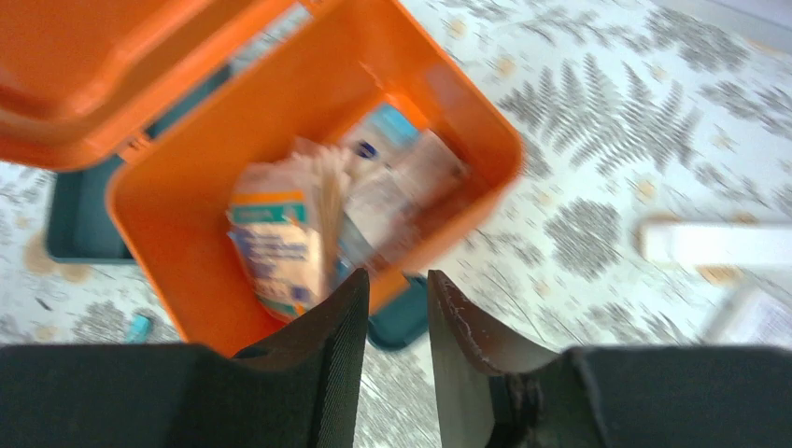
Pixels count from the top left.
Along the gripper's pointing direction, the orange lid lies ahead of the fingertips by 12.0 cm.
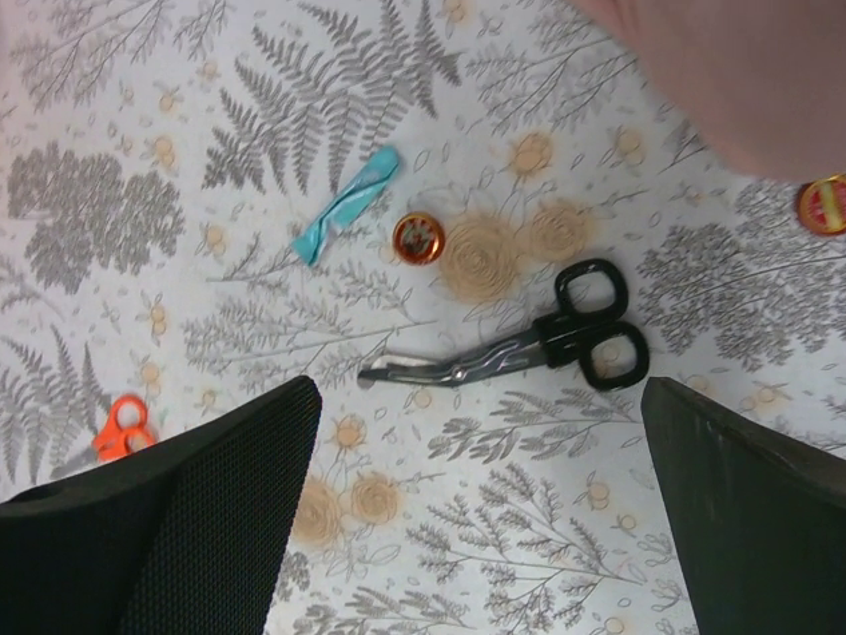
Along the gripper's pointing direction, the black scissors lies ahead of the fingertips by 8.7 cm.
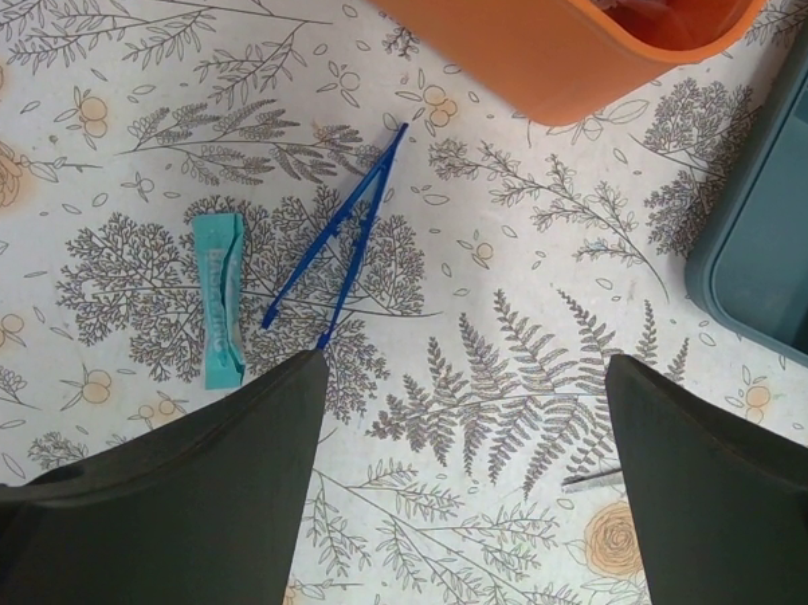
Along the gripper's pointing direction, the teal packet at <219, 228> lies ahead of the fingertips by 9.7 cm.
